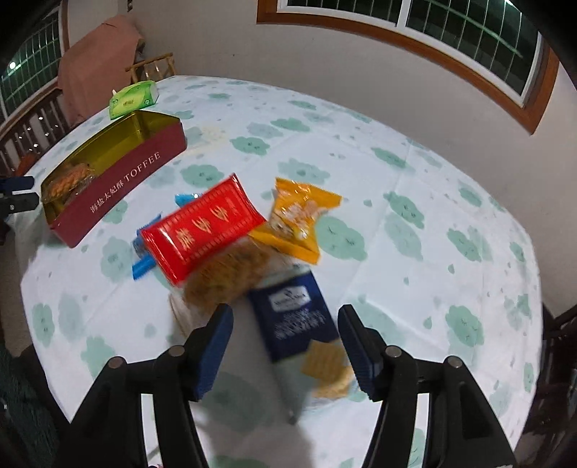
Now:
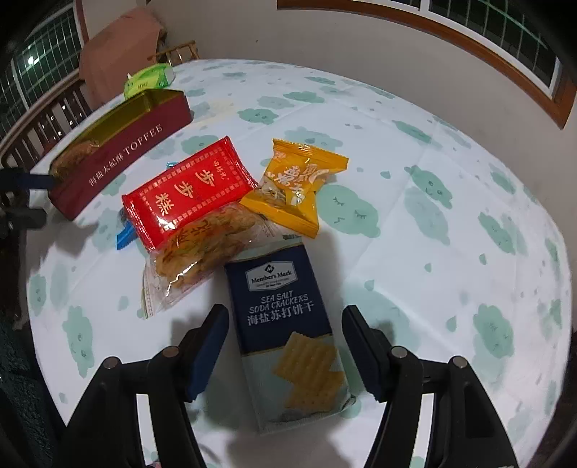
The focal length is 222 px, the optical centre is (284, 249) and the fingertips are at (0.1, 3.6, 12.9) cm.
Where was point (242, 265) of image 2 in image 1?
[264, 291]
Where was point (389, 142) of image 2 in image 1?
[369, 171]
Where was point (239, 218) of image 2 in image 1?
[258, 252]
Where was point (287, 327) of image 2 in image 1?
[307, 337]
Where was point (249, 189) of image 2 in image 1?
[258, 223]
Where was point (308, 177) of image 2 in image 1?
[310, 214]
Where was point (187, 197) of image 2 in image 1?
[205, 232]
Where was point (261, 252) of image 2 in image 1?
[279, 279]
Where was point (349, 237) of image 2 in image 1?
[343, 261]
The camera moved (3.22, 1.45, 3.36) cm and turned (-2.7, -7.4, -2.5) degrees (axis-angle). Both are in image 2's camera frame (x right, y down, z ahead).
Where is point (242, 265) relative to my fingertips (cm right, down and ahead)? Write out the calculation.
Same point in image 1: (264, 291)
Lens distortion: small
With the camera's turn undone = (264, 291) rotated by (2.7, 7.4, 2.5) degrees = (291, 280)
Disparity in x = 291 - 242 = 49 px
Pixels from centre = 291 - 284 = 7 px
Depth = (focal length × move right - pixels from centre × move ahead) / disparity = (222 × 3.22 - 7 × 3.36) / 49 = (714.84 - 23.52) / 49 = 691.32 / 49 = 14.1 cm
Right of the camera = (x - centre x) × depth / focal length = (242 - 284) × 14.1 / 222 = -2.7 cm
Down from the camera = (y - centre y) × depth / focal length = (265 - 249) × 14.1 / 222 = 1.0 cm
Offset = (right, down, depth) - fingertips = (-2.7, 1.0, 14.1) - (0.1, 3.6, 12.9) = (-2.8, -2.6, 1.2) cm
Would the fingertips close on that exact spot? no
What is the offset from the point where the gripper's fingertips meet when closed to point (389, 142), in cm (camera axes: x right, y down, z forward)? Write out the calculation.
Same point in image 1: (369, 171)
Lens distortion: too large to triangulate
Depth by eye ≈ 23.5 cm
Right of the camera ≈ 13.4 cm
Down from the camera ≈ -13.6 cm
Offset = (right, down, depth) - fingertips = (13.4, -13.6, 23.5) - (0.1, 3.6, 12.9) = (13.3, -17.2, 10.6) cm
Would the fingertips close on that exact spot? no
